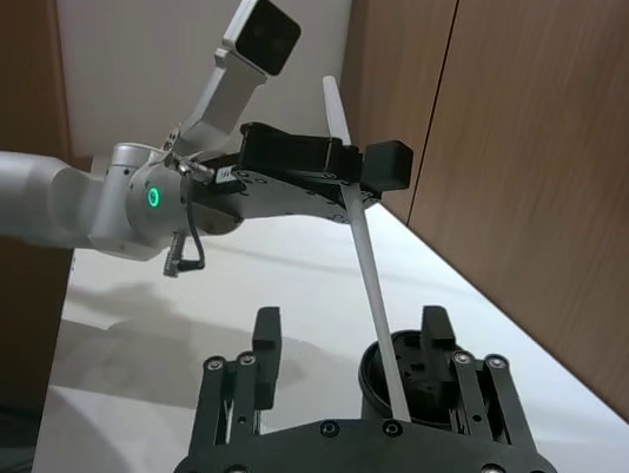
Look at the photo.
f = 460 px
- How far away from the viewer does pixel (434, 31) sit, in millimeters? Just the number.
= 686
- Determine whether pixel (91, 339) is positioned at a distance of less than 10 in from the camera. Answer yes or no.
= No.
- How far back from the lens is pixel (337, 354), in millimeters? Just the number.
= 483
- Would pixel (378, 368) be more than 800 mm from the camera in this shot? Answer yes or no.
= No.
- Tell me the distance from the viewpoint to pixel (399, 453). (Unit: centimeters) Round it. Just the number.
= 12
